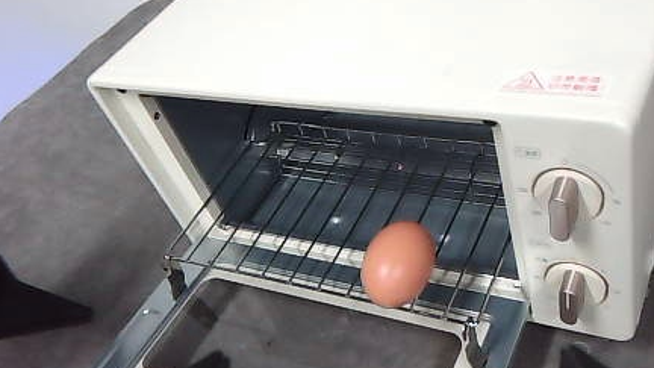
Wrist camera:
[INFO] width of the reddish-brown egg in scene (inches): 1.7
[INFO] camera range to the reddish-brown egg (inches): 16.6
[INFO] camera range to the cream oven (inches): 16.0
